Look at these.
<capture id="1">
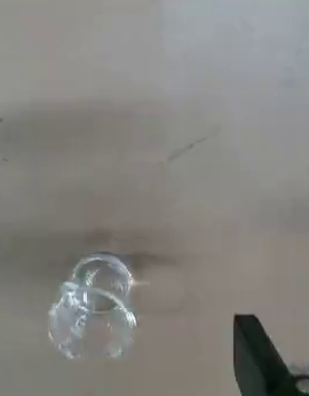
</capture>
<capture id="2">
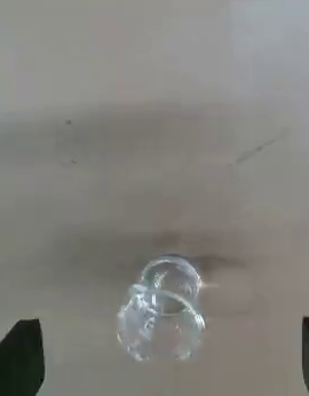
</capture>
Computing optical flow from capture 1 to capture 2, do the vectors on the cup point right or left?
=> Right.
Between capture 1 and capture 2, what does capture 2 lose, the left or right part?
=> Right.
